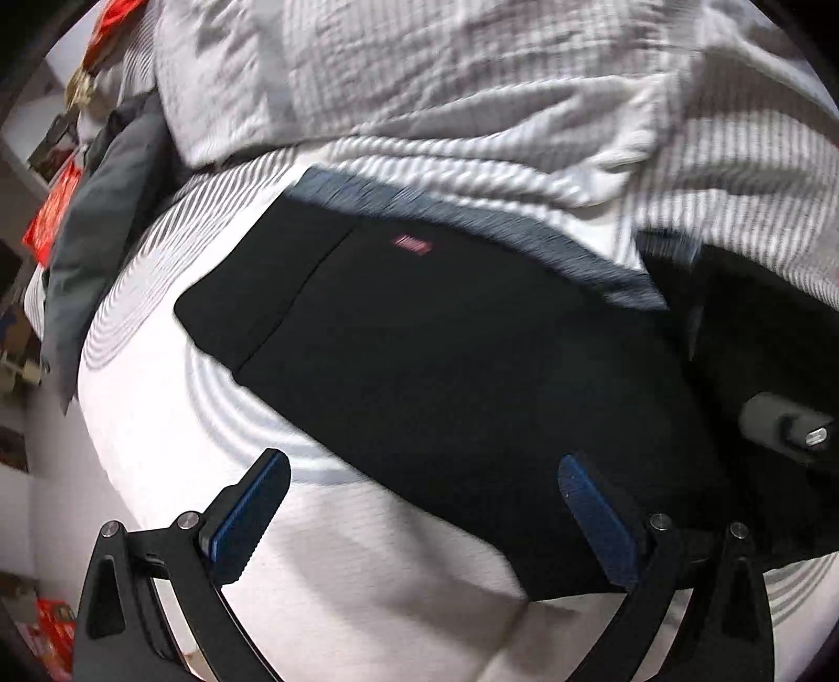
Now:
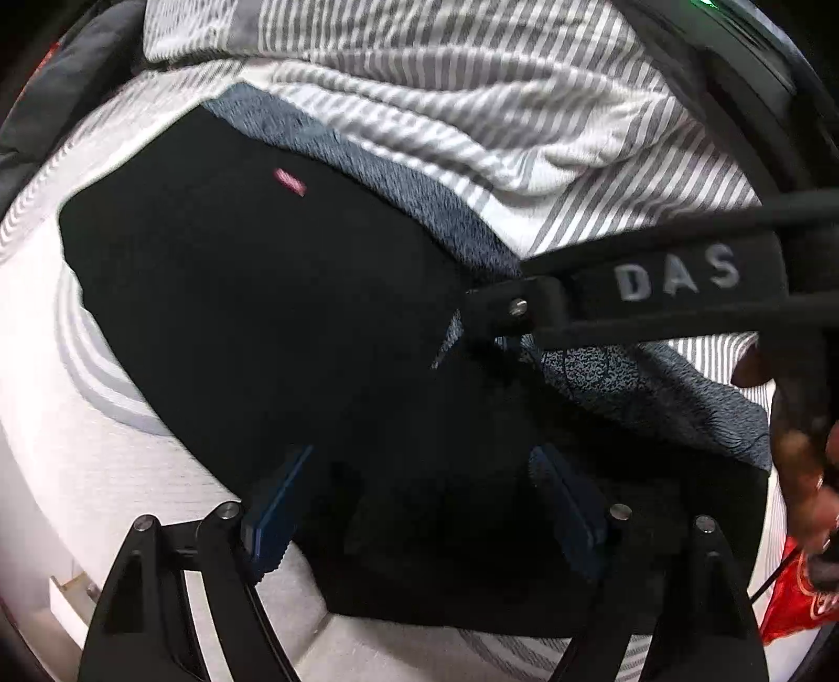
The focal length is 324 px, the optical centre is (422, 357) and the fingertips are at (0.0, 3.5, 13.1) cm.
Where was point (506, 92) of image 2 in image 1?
[544, 118]
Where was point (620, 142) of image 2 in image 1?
[652, 132]
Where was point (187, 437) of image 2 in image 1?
[380, 477]
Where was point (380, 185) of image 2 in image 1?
[488, 232]
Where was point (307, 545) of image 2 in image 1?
[499, 544]
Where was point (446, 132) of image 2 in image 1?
[511, 170]
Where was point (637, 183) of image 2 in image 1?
[677, 163]
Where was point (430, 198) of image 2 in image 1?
[530, 233]
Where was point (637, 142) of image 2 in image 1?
[664, 127]
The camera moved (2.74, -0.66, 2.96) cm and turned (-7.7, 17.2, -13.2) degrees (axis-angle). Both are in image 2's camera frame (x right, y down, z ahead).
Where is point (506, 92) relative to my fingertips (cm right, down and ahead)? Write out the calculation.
Same point in image 1: (544, 118)
Lens distortion: too large to triangulate
Depth by eye ~ 19.0 cm
Right of the camera ~ 6.8 cm
Down from the camera ~ -21.5 cm
Offset = (right, down, depth) - fingertips = (6.8, -21.5, 19.0) - (0.0, 3.5, 13.1) = (6.8, -25.0, 5.9) cm
If I closed now, would that point be between the fingertips? no
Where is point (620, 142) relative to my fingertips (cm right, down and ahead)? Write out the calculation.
Same point in image 1: (652, 132)
Lens distortion: too large to triangulate
Depth by eye ~ 17.4 cm
Right of the camera ~ 15.4 cm
Down from the camera ~ -16.7 cm
Offset = (right, down, depth) - fingertips = (15.4, -16.7, 17.4) - (0.0, 3.5, 13.1) = (15.4, -20.2, 4.3) cm
If I closed now, would that point be between the fingertips? no
